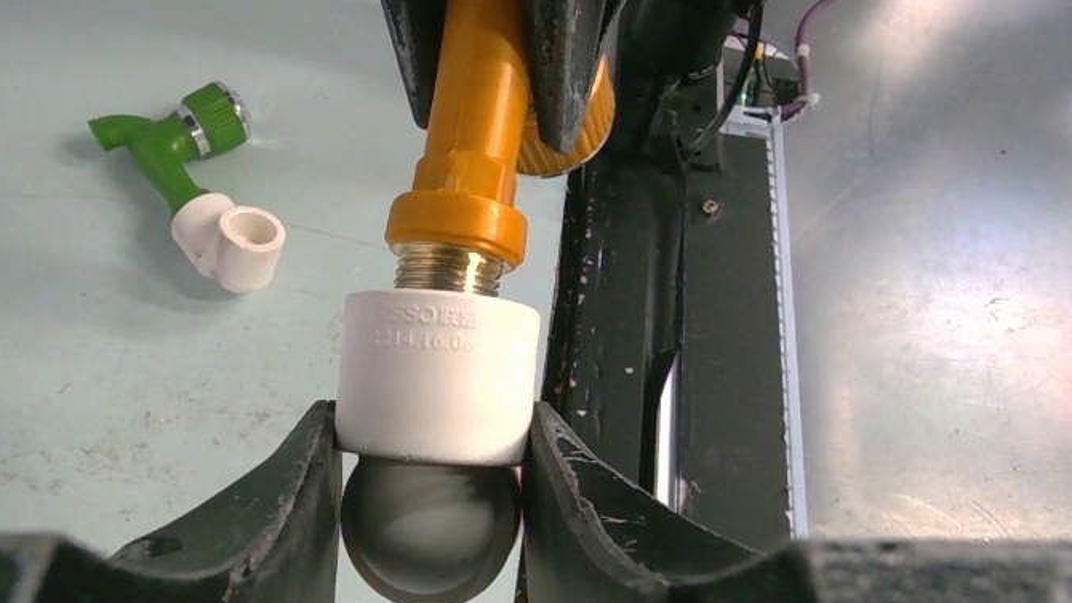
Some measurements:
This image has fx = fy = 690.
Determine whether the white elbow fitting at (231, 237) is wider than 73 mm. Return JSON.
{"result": false}

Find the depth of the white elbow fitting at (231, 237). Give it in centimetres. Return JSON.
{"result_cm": 33.8}

